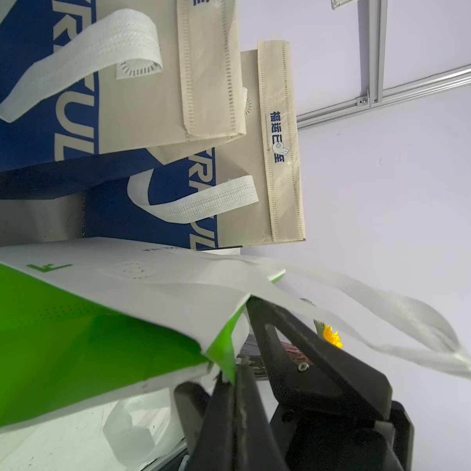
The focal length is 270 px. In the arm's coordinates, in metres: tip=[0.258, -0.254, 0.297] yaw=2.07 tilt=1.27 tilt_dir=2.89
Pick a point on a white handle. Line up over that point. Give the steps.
White handle: pixel (119, 41)
Going straight down, the gripper lands at: (197, 378)
Error right in the image ≈ -0.027 m
Error up in the image ≈ 0.149 m
Image right, in the arm's axes = (cos(yaw), sin(yaw)) = (cos(2.07), sin(2.07)) = (-0.479, 0.878)
Image up, in the arm's axes = (-sin(yaw), cos(yaw)) = (-0.878, -0.479)
Move = error right × image right + error up × image up = -0.027 × (-0.479, 0.878) + 0.149 × (-0.878, -0.479) = (-0.118, -0.095) m
Target = tip + move = (0.258, -0.254) + (-0.118, -0.095) = (0.140, -0.349) m
Distance to move = √((-0.118)² + (-0.095)²) = 0.151 m
Lined up before the move (within 0.02 m)? 0.151 ≥ 0.02, so no
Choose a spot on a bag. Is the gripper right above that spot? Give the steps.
Bag: pixel (130, 207)
Going straight down, the gripper lands at: (197, 378)
Error right in the image ≈ 0.100 m (measured parallel to the ground, though from here the point appears left of the landing spot)
Error up in the image ≈ 0.131 m
Image right, in the arm's axes = (cos(yaw), sin(yaw)) = (cos(2.07), sin(2.07)) = (-0.479, 0.878)
Image up, in the arm's axes = (-sin(yaw), cos(yaw)) = (-0.878, -0.479)
Move = error right × image right + error up × image up = 0.100 × (-0.479, 0.878) + 0.131 × (-0.878, -0.479) = (-0.163, 0.025) m
Target = tip + move = (0.258, -0.254) + (-0.163, 0.025) = (0.095, -0.229) m
Distance to move = √((-0.163)² + 0.025²) = 0.165 m
Lined up (within 0.02 m)? 0.165 ≥ 0.02, so no
